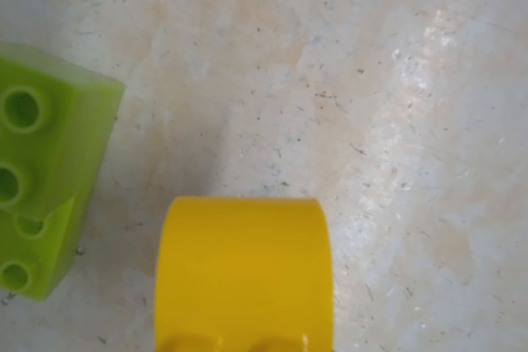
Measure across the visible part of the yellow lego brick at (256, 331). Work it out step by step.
Actual size ≈ 3.0 cm
Edge pixels: (155, 331), (333, 331)
Size in pixels = 333 − 155 = 178 px
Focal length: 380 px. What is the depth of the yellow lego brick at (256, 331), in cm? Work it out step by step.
Depth = focal length × actual size / size in pixels = 380 × 3.0 / 178 = 6.4 cm
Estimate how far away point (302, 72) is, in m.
0.118
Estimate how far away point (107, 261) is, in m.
0.127
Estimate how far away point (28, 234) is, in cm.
10.1
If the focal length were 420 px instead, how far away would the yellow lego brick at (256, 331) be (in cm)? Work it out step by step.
Depth = focal length × actual size / size in pixels = 420 × 3.0 / 178 = 7.1 cm
